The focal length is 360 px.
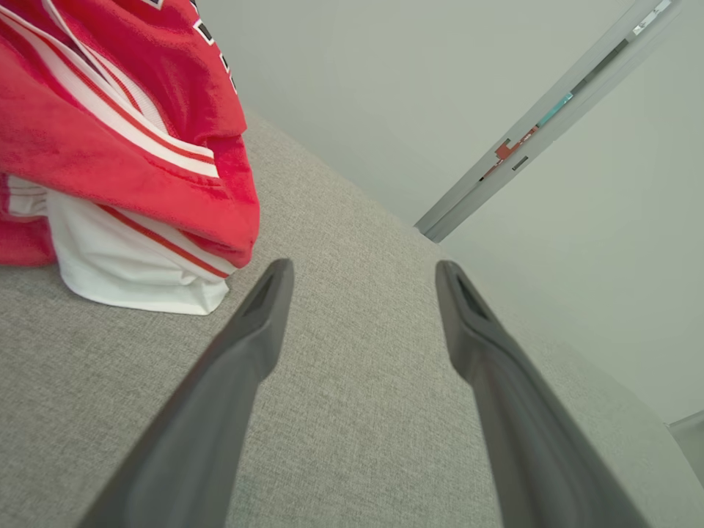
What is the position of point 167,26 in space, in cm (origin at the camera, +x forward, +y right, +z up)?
(18.9, -10.2, 13.2)

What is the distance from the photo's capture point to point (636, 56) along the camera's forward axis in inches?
22.18

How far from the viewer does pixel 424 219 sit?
79.0 cm

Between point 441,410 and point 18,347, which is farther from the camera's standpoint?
point 441,410

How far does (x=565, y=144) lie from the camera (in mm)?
659

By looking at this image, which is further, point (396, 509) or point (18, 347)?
point (396, 509)

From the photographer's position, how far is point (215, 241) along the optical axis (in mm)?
178

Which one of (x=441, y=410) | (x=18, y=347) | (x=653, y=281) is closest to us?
(x=18, y=347)

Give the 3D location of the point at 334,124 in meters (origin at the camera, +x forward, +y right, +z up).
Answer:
(0.699, -0.034, 0.277)

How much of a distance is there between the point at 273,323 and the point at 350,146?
0.683 meters

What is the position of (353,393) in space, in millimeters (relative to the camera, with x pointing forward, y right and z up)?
(237, 1, -85)

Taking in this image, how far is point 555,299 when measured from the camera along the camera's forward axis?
0.856 metres

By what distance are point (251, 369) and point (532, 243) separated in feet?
2.707

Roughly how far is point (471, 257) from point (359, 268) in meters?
0.571

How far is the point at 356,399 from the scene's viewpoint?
23.6 cm

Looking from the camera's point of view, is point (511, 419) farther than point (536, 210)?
No

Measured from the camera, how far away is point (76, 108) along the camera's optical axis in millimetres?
145

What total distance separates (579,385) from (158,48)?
22.23 inches

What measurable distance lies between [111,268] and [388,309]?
0.207 metres

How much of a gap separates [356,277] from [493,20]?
1.759ft

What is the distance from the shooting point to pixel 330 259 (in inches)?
12.15

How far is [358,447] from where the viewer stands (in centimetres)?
21.6

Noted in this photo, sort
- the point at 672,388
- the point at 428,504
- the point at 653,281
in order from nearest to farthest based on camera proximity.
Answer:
the point at 428,504
the point at 653,281
the point at 672,388
